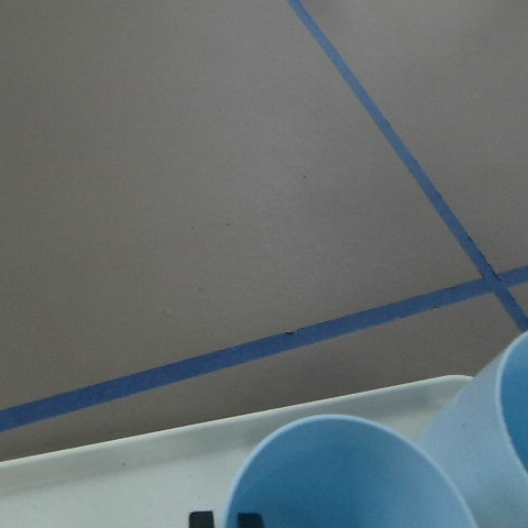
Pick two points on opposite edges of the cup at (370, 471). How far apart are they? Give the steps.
Actual size ~ 6.6 cm
Edges: (240, 471), (441, 471)
Size in the image = 441 - 240 = 201 px
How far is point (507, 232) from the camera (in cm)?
32.8
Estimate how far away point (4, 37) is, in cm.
38.0
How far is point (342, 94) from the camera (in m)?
0.39
